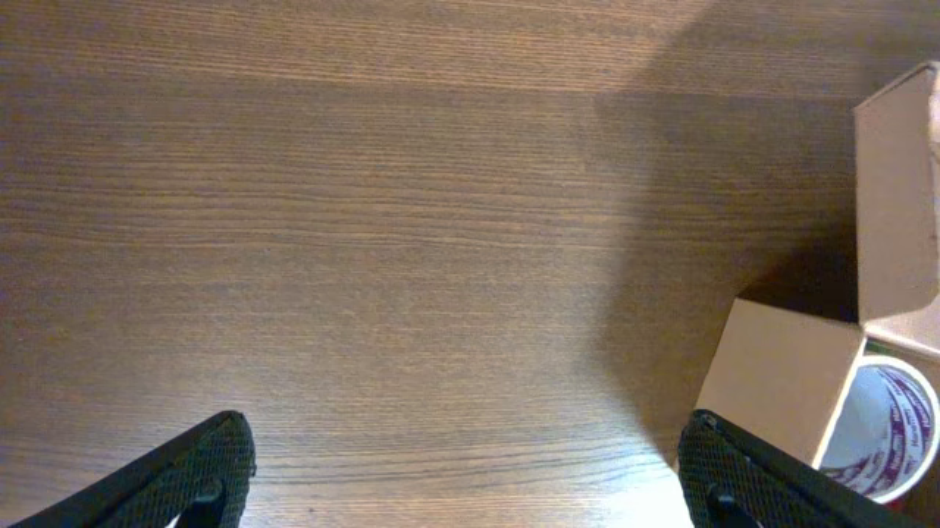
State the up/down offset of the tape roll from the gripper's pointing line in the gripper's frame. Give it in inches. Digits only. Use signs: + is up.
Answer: -6.6
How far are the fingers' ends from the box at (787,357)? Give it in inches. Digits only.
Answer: 10.0
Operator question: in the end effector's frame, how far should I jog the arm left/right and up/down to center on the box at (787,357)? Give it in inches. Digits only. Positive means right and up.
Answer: (7.2, -3.7)
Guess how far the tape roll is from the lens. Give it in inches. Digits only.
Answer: 11.8
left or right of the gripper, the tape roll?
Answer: right
